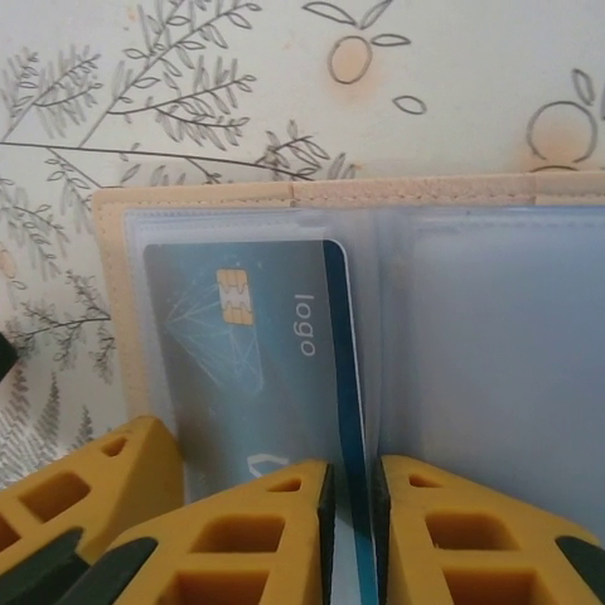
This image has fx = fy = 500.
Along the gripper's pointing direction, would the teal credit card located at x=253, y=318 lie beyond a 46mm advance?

No.

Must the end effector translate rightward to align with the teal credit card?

No.

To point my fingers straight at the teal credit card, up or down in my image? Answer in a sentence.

In my own camera frame, to point at the teal credit card I have to go up.

